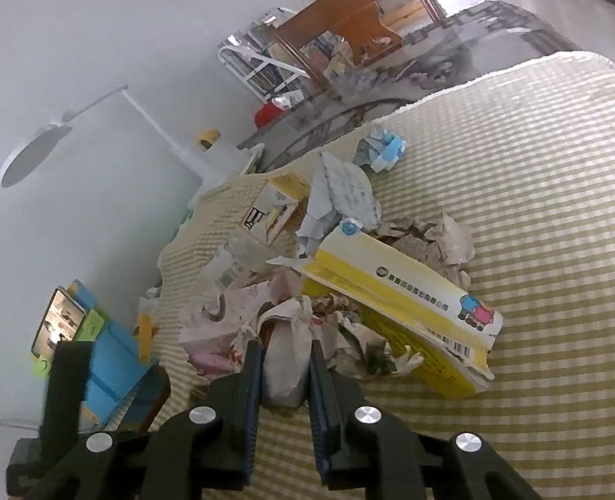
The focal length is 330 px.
(1) Please tell me the depth of the spot at (177, 141) as seen from the camera. Report lengths in centimeters. Round it.
Solution: It's roughly 73cm from the lens.
(2) Let me know the depth of the spot at (187, 251). Report lengths in centimeters. Round it.
Solution: The camera is 56cm from the spot at (187, 251).
(3) the spot at (91, 60) further than 54cm from cam
(Y/N)
Solution: Y
